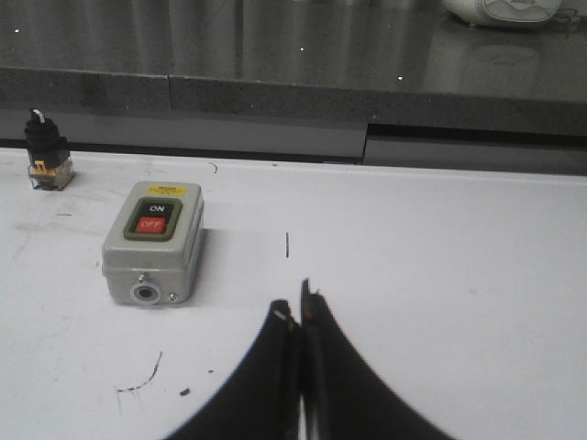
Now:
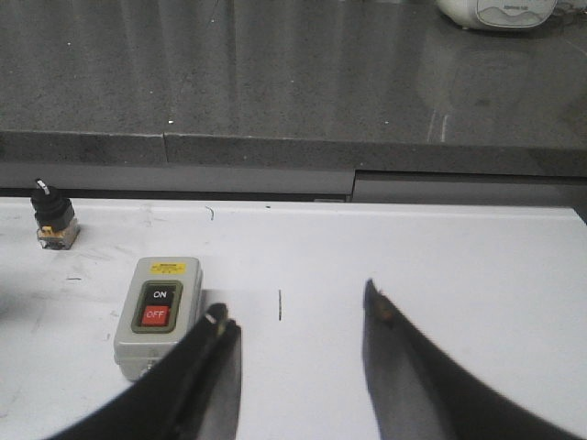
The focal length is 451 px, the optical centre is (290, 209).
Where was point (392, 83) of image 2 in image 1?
[403, 55]
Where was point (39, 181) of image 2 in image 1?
[35, 110]
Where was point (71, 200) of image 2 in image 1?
[68, 151]
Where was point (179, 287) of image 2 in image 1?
[178, 205]
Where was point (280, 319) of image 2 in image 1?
[287, 256]
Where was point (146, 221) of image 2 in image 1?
[145, 171]
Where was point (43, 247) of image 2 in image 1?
[34, 187]
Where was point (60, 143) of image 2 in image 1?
[60, 83]
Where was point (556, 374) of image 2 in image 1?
out of view
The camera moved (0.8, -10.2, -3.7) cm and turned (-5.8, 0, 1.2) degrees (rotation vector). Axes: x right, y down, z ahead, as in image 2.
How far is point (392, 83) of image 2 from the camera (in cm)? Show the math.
Same point in image 1: (403, 55)
Lens distortion: small
Without the rotation = (403, 55) rotated by (5.8, 0, -1.2) degrees = (404, 0)
Shift in y = 0 - 83 = -83 px
Pixels from centre = 0 - 209 = -209 px
Depth = (focal length * move down - pixels from centre * move ahead) / shift = (451 * (-10.2) - (-209) * (-3.7)) / (-83) = (-4600.2 - 773.3) / (-83) = -5373.5 / (-83) = 64.7 cm
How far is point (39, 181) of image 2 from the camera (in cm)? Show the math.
Same point in image 1: (35, 110)
Lens distortion: small
Without the rotation = (35, 110) rotated by (5.8, 0, -1.2) degrees = (25, 66)
Shift in y = 66 - 181 = -115 px
Pixels from centre = 66 - 209 = -143 px
Depth = (focal length * move down - pixels from centre * move ahead) / shift = (451 * (-10.2) - (-143) * (-3.7)) / (-115) = (-4600.2 - 529.1) / (-115) = -5129.3 / (-115) = 44.6 cm
